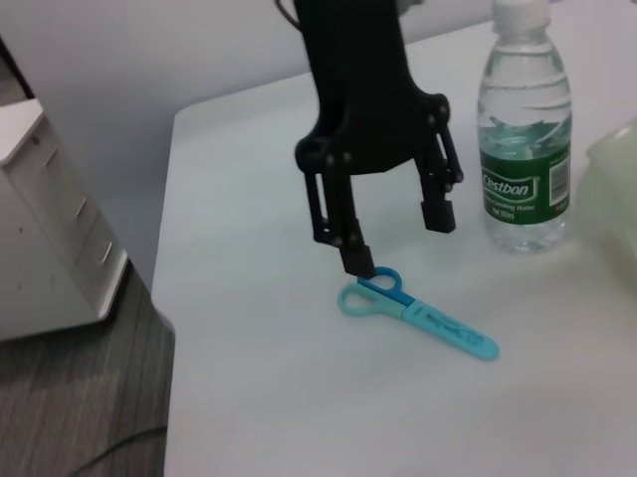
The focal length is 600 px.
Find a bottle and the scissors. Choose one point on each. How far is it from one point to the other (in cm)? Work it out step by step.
Bottle: at (527, 139), depth ≈ 38.5 cm
Scissors: at (418, 309), depth ≈ 41.2 cm
Difference across the image ≈ 12.9 cm
Depth difference = 41.2 - 38.5 = 2.7 cm
Distance = √(difference across the image² + depth difference²) = √(12.9² + 2.7²) = 13.2 cm
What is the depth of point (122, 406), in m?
1.44
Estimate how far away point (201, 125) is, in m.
0.74
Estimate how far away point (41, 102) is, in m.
0.78
